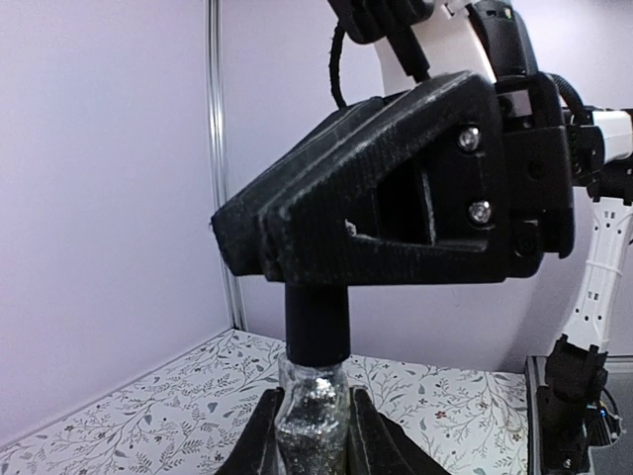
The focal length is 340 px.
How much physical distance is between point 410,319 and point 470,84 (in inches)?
26.04

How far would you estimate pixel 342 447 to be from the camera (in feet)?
0.211

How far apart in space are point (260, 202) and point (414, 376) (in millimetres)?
603

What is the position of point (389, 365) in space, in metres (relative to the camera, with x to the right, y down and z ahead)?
(0.150, 0.262, 0.620)

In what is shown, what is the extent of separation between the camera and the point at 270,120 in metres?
0.752

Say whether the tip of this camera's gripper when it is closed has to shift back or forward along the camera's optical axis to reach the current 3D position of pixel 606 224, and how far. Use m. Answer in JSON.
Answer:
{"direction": "forward", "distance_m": 0.217}

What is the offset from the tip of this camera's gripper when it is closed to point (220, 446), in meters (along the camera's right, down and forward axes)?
(-0.139, 0.266, 0.326)

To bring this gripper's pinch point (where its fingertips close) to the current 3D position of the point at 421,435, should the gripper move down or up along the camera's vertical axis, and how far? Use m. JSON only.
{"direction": "down", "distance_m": 0.244}

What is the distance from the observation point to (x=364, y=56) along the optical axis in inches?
24.36

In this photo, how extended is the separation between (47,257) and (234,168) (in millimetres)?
495

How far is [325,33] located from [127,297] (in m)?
0.704

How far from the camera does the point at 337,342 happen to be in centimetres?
7.6

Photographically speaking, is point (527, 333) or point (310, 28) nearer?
point (527, 333)

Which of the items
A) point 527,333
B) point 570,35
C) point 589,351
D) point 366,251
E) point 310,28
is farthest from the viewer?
point 310,28

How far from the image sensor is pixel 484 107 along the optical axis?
78 millimetres

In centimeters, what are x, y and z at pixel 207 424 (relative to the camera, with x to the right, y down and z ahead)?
(-17.3, 31.1, 47.1)

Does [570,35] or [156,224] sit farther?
[156,224]

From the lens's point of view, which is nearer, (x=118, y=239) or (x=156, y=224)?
(x=118, y=239)

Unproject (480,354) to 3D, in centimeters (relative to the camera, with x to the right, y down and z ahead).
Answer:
(34.9, 25.4, 61.4)

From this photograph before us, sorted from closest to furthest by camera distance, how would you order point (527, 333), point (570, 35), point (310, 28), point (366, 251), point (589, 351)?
point (366, 251) < point (589, 351) < point (570, 35) < point (527, 333) < point (310, 28)

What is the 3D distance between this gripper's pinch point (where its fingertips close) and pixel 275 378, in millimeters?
569

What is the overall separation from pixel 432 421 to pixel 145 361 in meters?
0.595

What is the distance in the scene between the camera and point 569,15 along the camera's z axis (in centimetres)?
40.3

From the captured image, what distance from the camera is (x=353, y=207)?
0.064m

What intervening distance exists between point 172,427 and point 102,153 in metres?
0.520

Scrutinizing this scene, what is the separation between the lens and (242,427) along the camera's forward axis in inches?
18.32

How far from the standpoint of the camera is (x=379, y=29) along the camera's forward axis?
106mm
